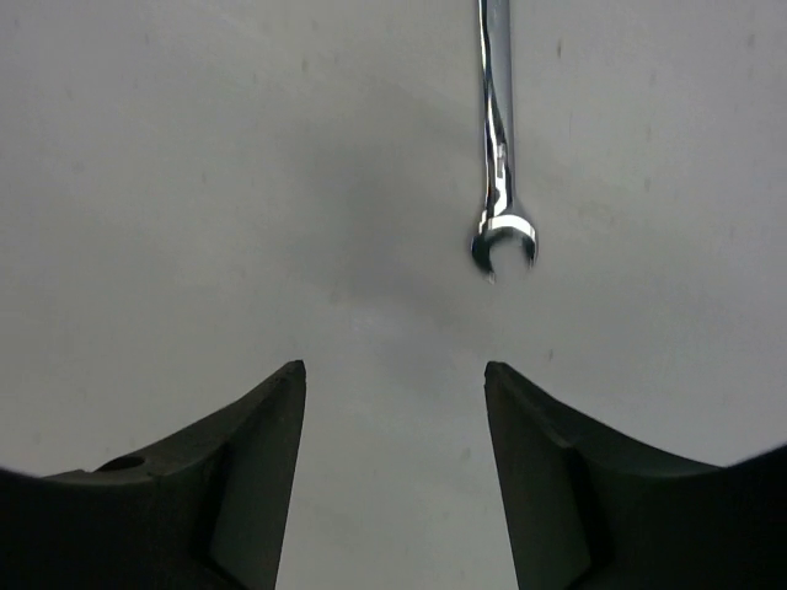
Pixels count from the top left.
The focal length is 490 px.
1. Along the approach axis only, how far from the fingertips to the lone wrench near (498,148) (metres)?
0.10 metres
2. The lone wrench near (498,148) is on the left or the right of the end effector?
right
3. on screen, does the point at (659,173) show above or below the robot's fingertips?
above
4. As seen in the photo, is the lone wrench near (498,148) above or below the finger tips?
above
